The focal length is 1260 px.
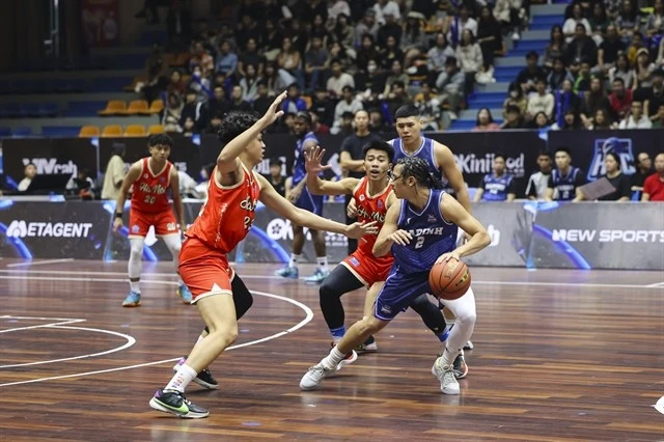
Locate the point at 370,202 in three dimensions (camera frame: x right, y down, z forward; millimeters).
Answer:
(307, -143, 9961)

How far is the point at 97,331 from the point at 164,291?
4005 millimetres

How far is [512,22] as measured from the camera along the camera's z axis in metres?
25.6

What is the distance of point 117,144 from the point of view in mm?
22438

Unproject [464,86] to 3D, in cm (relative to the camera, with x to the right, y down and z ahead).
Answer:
(255, -259, 2439)

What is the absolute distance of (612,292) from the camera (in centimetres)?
1527

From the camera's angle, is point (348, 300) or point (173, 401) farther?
point (348, 300)

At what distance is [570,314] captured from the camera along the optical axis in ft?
43.1

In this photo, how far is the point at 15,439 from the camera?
7.02 meters

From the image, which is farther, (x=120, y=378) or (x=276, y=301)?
(x=276, y=301)

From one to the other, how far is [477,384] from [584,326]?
3612mm

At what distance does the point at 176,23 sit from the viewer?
1208 inches

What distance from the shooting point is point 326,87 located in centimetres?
2503

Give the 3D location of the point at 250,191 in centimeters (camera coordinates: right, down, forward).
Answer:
(-53, -19, 816)

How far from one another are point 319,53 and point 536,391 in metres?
18.3

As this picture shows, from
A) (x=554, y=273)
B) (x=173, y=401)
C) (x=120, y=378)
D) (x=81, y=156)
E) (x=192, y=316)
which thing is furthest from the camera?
(x=81, y=156)

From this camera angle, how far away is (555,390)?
28.2 ft

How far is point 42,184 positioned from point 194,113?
11.3 feet

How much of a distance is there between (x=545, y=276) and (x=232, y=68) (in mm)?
11968

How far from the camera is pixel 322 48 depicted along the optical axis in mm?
26453

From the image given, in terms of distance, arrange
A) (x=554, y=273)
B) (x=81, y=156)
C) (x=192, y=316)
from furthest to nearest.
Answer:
(x=81, y=156) > (x=554, y=273) > (x=192, y=316)

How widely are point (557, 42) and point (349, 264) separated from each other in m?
14.7

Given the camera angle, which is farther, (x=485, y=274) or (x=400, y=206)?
(x=485, y=274)
